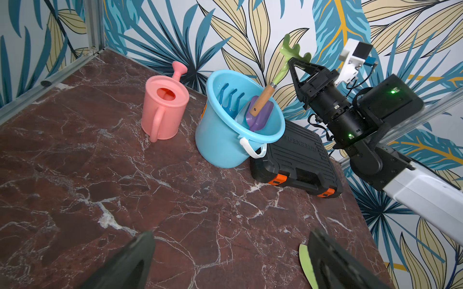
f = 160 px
Q: Quick check: the purple scoop at pixel x=260, y=114 or the blue bucket at pixel x=220, y=145, which is closer to the claw?
A: the blue bucket
